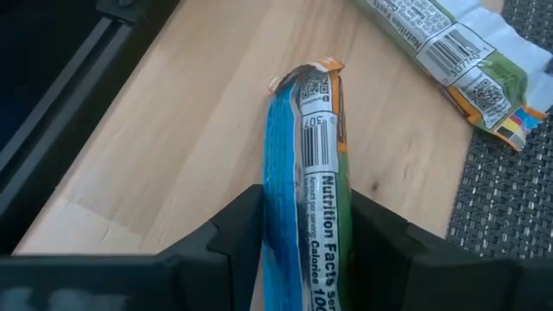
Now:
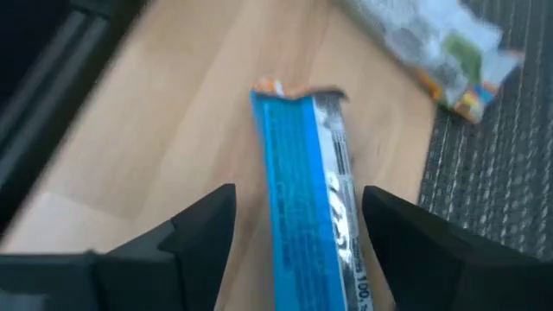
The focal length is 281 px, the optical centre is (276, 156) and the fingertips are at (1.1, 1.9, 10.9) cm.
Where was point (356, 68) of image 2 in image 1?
[385, 86]
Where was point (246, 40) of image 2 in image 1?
[271, 47]
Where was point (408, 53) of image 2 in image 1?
[442, 72]
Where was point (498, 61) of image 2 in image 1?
[543, 87]
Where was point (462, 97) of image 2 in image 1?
[502, 122]
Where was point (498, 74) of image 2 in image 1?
[544, 101]
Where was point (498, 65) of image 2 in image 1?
[543, 90]
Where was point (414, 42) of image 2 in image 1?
[450, 61]
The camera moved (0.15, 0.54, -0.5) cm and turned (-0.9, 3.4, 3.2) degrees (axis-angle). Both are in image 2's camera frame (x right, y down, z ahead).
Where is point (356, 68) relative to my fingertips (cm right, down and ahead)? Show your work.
Same point in image 1: (385, 86)
Lens distortion: small
Without the rotation = (385, 86) rotated by (0.9, -3.4, -3.2) degrees = (363, 77)
Shift in y = 77 - 68 = 9 px, too small to triangulate
Depth by eye ≈ 12.5 cm
Right of the camera = (x - centre x) · depth / focal length = (356 - 276) · 12.5 / 281 = 3.6 cm
Down from the camera = (y - centre y) · depth / focal length = (68 - 156) · 12.5 / 281 = -3.9 cm
Offset = (right, down, depth) - fingertips = (3.6, -3.9, 12.5) - (1.1, 1.9, 10.9) = (2.5, -5.8, 1.6) cm
Would closing now pinch that exact spot? no
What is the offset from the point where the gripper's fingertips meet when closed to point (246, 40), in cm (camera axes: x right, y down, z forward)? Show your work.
Same point in image 1: (271, 47)
Lens distortion: small
Without the rotation = (271, 47) rotated by (0.9, -3.4, -3.2) degrees = (248, 42)
Shift in x = 248 - 246 = 2 px, too small to triangulate
Depth by eye ≈ 13.0 cm
Right of the camera = (x - centre x) · depth / focal length = (246 - 276) · 13.0 / 281 = -1.4 cm
Down from the camera = (y - centre y) · depth / focal length = (40 - 156) · 13.0 / 281 = -5.4 cm
Offset = (right, down, depth) - fingertips = (-1.4, -5.4, 13.0) - (1.1, 1.9, 10.9) = (-2.5, -7.3, 2.1) cm
Would closing now pinch that exact spot? no
